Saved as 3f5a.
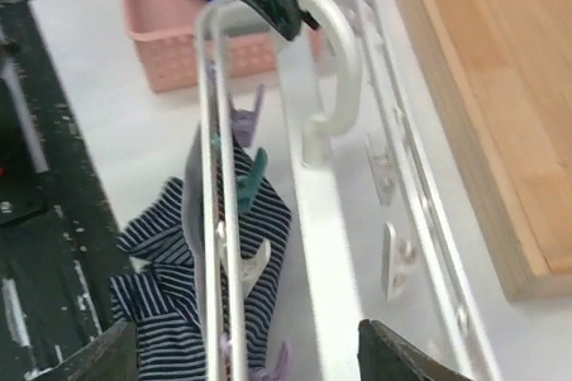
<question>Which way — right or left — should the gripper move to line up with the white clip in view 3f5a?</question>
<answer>Right</answer>
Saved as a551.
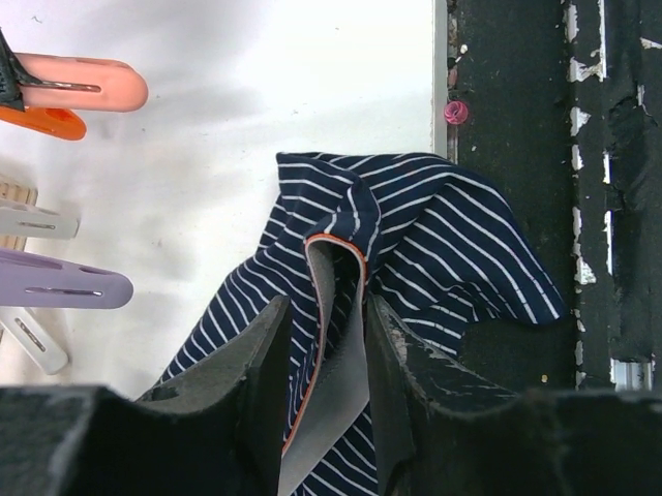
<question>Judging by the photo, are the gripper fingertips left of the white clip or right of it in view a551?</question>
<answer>Right</answer>
